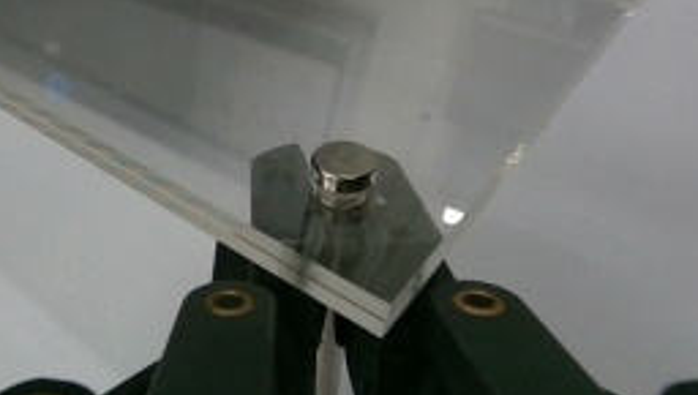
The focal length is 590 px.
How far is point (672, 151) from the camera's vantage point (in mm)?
155

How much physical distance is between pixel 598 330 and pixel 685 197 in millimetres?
42

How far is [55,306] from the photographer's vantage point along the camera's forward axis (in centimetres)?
13.8

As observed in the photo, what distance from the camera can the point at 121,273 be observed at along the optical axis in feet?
0.467

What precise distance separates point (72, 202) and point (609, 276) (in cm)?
13.4

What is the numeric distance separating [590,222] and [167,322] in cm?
10.0

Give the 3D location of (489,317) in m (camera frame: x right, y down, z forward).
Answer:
(0.015, 0.013, 0.070)

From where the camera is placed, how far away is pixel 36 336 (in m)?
0.133

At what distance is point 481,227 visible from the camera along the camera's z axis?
145 millimetres

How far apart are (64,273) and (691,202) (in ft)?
0.493

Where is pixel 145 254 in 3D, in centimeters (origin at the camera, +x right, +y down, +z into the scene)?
(-5.1, 1.5, 14.5)

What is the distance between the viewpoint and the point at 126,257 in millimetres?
145

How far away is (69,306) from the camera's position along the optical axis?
13.7cm

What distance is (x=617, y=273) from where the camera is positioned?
0.137 metres

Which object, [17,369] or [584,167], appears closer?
[17,369]

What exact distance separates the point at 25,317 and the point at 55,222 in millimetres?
28

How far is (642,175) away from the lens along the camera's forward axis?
0.151m

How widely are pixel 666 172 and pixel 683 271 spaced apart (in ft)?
0.087

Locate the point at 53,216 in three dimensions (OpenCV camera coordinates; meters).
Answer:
(-0.081, 0.005, 0.154)

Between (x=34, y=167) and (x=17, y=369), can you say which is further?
(x=34, y=167)
